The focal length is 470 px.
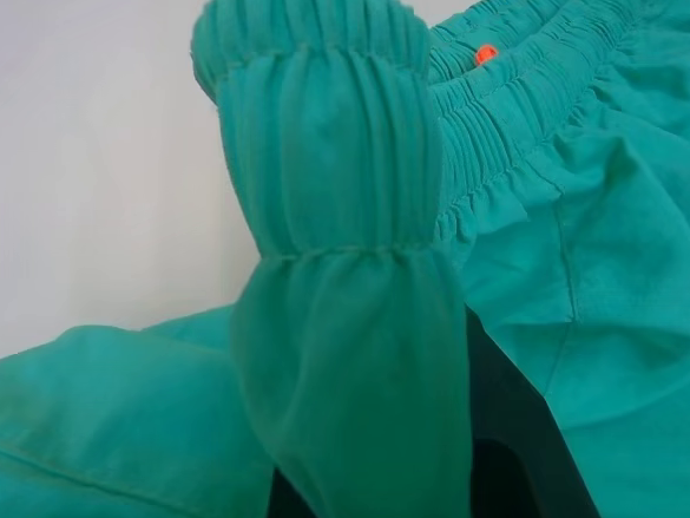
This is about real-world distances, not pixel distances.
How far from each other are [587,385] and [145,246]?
0.179 m

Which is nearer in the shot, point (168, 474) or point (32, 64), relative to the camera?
point (168, 474)

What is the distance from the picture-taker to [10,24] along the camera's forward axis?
0.982 feet

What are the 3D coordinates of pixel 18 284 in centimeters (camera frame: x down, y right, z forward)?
(1.1, -14.4, 20.7)

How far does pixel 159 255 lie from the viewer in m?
0.202

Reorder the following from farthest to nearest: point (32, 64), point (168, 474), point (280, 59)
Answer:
point (32, 64)
point (168, 474)
point (280, 59)

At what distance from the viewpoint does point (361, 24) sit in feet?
0.210

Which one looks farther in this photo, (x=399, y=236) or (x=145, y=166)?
(x=145, y=166)

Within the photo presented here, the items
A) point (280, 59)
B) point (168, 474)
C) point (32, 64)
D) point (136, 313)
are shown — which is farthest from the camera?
point (32, 64)

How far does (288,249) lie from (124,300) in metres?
0.160

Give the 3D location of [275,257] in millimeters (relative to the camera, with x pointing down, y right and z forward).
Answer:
(0, -9, 61)

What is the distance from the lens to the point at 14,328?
7.76 inches

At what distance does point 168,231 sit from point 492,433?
0.590 ft

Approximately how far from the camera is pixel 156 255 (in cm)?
20.2

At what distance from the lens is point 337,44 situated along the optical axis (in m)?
0.063

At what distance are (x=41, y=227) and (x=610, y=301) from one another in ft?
0.767

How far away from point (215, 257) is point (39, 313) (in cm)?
7.9

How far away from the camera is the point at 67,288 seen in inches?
7.96

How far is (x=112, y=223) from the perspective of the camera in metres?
0.214

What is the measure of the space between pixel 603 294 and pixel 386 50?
0.235 ft

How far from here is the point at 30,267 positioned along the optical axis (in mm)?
210

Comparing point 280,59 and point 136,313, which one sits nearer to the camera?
point 280,59

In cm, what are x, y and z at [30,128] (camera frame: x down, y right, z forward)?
(-7.0, -16.9, 25.2)
